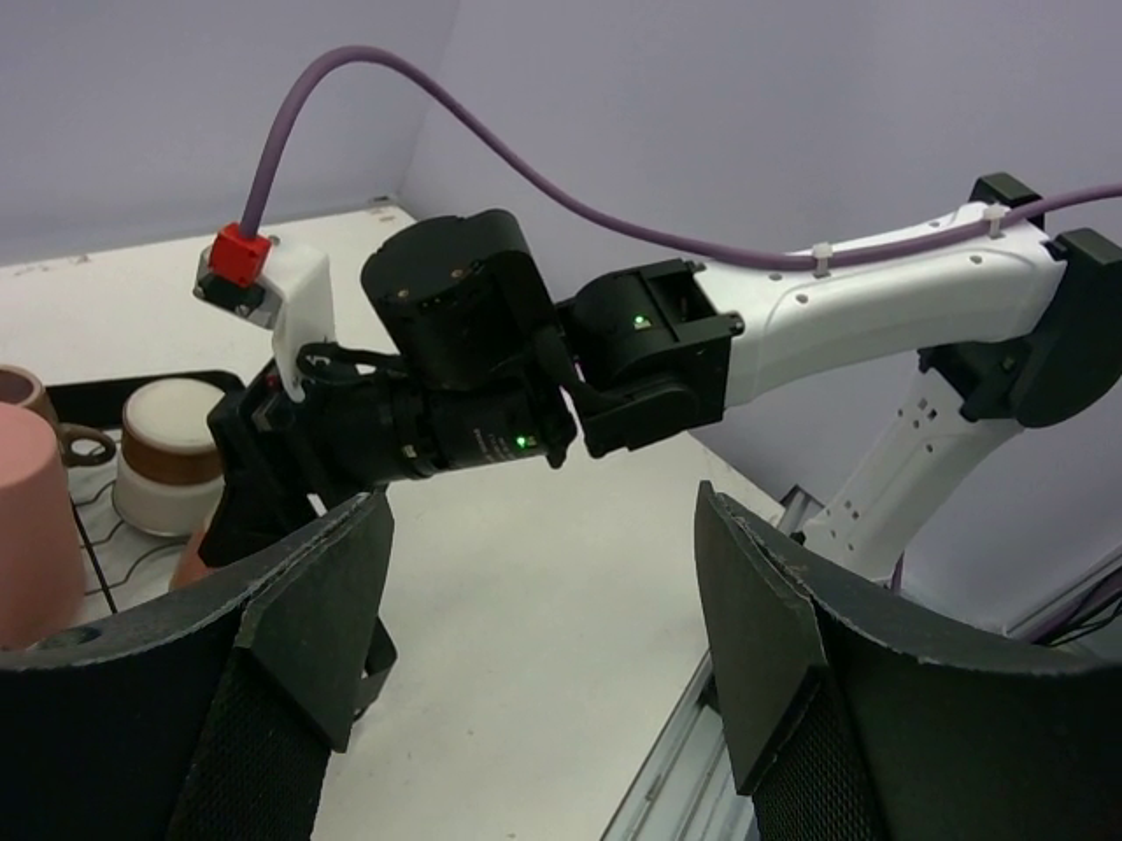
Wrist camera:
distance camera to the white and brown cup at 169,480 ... 44 cm
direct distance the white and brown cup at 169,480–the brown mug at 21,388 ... 10 cm
